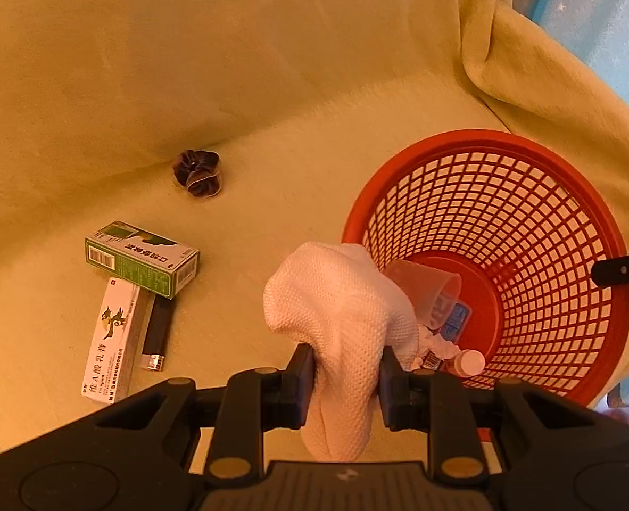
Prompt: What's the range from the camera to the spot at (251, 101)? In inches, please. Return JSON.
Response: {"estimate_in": 18.2}

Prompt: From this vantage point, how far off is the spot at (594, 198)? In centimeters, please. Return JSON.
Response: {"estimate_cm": 23.2}

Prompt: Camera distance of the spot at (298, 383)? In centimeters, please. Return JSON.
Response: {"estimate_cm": 10.3}

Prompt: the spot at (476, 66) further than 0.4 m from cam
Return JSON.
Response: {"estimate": true}

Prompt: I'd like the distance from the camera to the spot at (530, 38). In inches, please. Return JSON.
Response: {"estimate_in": 18.4}

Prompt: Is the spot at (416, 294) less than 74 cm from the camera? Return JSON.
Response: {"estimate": true}

